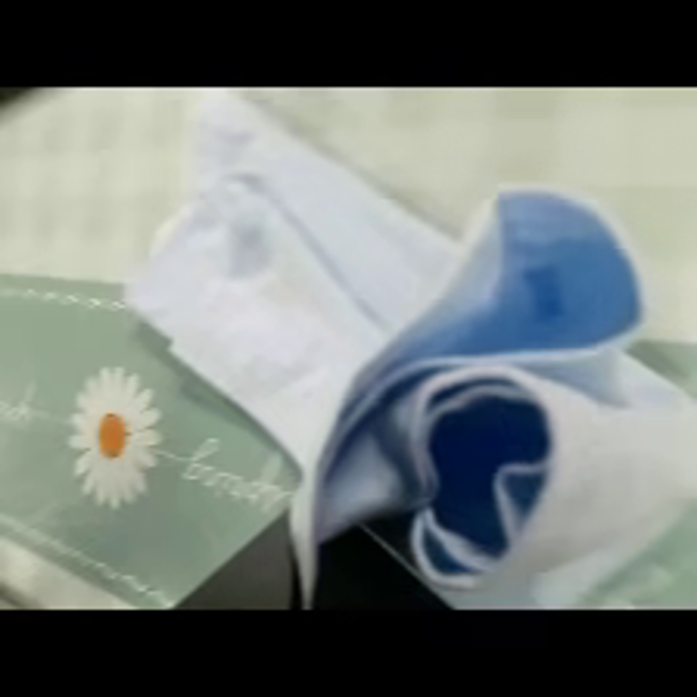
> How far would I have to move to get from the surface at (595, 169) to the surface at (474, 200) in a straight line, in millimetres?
69 mm
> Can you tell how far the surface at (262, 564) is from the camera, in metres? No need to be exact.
0.15 m
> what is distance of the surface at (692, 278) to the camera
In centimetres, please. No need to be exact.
36 cm
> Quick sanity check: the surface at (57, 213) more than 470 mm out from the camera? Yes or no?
yes
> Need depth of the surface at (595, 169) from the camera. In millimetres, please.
386 mm
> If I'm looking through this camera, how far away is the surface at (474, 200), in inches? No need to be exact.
17 in
